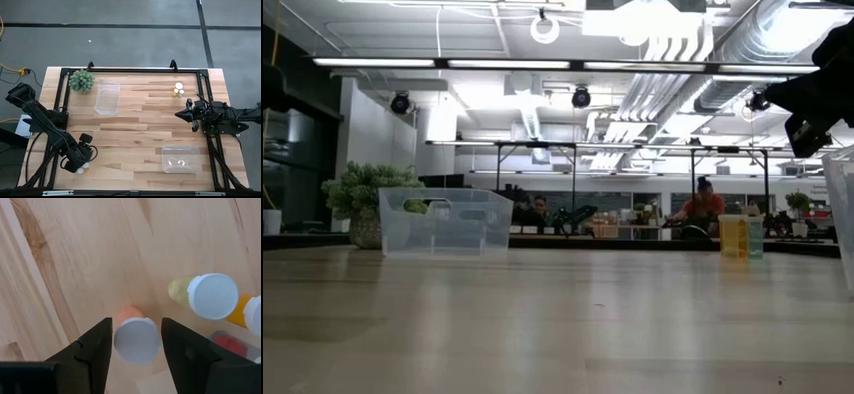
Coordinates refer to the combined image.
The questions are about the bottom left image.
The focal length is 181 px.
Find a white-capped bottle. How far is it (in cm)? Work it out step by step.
Position in the image: (136, 339)
Edge pixels: (116, 331), (160, 342)
Apparent span = √((160 - 116)² + (342 - 331)²) = 45 px
Real span ≈ 2.6 cm
Distance from the camera = focal length · real span / apparent span = 181 · 2.6 / 45 = 10.5 cm
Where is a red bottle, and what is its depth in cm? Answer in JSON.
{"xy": [232, 344], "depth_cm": 15.3}
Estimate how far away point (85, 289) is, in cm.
16.7
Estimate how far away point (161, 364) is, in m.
0.175
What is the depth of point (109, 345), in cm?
9.1
